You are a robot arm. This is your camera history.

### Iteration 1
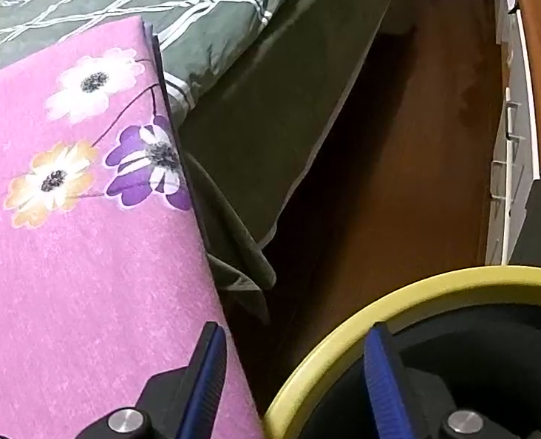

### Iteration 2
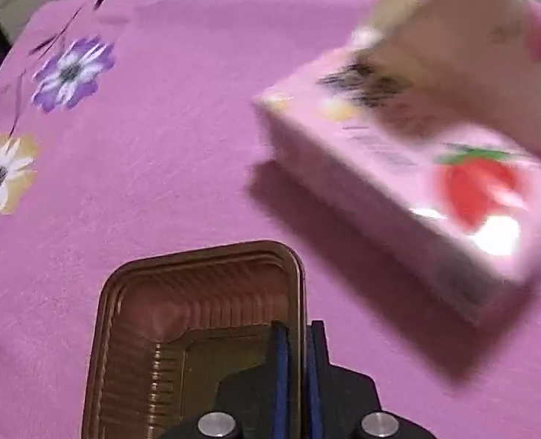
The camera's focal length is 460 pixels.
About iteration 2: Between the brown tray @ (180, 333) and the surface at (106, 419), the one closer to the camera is the surface at (106, 419).
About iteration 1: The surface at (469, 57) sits 168.7 cm from the camera.
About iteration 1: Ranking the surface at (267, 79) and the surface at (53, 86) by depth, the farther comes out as the surface at (267, 79).
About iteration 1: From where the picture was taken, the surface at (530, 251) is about 50.6 cm away.
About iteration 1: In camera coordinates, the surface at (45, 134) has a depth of 26.6 cm.
